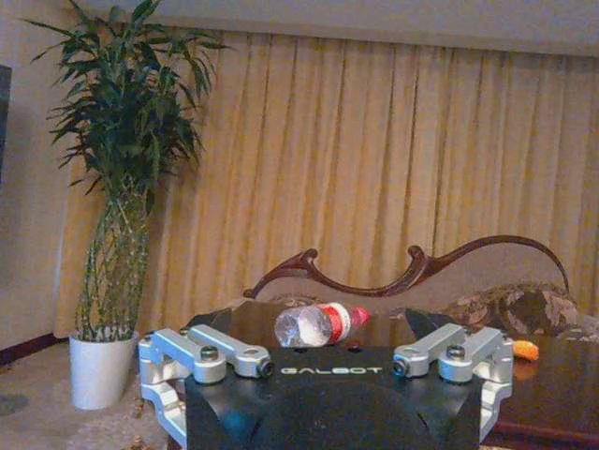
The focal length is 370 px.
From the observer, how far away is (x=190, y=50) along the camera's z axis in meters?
2.57

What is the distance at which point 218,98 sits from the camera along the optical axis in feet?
8.43

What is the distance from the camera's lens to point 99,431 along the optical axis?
1.63 metres

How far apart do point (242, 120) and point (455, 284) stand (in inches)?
67.77

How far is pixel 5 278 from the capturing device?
7.098 ft

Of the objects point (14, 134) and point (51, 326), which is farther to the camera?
point (51, 326)

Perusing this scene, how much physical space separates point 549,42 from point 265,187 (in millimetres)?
1994

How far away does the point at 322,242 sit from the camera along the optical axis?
8.186 feet

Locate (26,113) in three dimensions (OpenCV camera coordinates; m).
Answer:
(-1.654, -0.693, 2.192)

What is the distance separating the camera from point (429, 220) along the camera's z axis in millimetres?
2428

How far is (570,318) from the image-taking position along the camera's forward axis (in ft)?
5.30

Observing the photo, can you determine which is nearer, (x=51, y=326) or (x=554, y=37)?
(x=554, y=37)

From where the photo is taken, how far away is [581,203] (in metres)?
2.42

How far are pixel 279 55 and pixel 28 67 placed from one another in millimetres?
1533

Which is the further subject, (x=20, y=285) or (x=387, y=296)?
(x=20, y=285)

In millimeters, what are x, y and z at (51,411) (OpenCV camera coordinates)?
(-1202, 874, 1754)

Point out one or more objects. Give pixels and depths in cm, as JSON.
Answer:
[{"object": "bottle", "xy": [318, 324], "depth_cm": 53.4}]

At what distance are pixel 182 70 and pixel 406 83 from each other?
1.56 m
